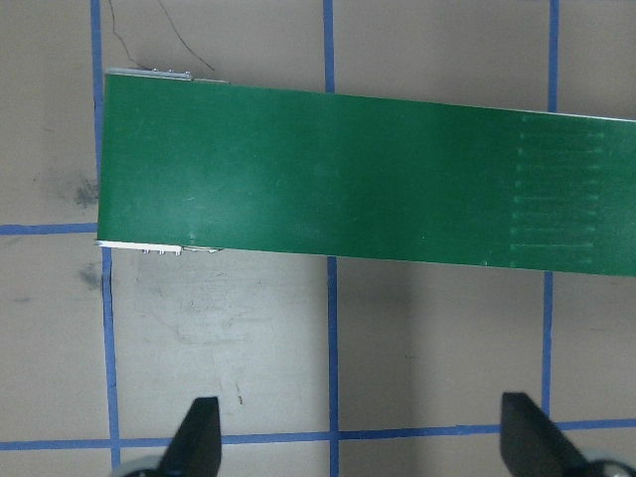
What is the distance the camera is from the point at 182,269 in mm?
496

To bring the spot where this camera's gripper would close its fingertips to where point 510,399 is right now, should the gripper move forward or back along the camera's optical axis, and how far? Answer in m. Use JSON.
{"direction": "back", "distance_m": 0.021}

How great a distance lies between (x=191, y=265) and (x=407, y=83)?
0.304 metres

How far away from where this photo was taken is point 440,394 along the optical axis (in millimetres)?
515

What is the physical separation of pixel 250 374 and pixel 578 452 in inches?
16.99

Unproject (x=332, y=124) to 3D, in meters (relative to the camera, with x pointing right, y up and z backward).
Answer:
(0.009, 0.105, -0.425)

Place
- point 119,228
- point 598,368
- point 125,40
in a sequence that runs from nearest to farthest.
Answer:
point 119,228, point 125,40, point 598,368

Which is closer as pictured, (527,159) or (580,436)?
(527,159)

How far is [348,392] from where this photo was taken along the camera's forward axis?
511mm

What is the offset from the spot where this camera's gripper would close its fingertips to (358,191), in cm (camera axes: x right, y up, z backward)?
(2.2, 10.2, -26.8)

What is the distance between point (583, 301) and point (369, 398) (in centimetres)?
26.4

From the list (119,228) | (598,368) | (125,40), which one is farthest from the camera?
(598,368)

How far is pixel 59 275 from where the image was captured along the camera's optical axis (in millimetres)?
491

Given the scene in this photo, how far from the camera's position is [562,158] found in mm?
435

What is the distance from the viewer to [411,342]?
1.674ft

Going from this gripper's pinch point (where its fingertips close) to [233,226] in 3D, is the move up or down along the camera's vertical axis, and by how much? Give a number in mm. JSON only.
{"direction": "up", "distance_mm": 69}

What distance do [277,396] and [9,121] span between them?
0.408m

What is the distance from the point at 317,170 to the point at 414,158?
92mm

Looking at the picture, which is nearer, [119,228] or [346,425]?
[119,228]

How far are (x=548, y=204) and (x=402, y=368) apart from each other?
0.229 metres

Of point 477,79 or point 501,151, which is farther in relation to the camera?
point 477,79

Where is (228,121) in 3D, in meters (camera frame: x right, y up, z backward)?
(-0.086, 0.106, -0.420)

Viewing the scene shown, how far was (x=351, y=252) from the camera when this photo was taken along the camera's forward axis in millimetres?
429

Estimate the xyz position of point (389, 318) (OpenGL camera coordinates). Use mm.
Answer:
(74, -89, -508)

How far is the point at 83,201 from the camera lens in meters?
0.487

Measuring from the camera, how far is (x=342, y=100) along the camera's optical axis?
425 millimetres

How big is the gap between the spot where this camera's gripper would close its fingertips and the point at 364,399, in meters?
0.374
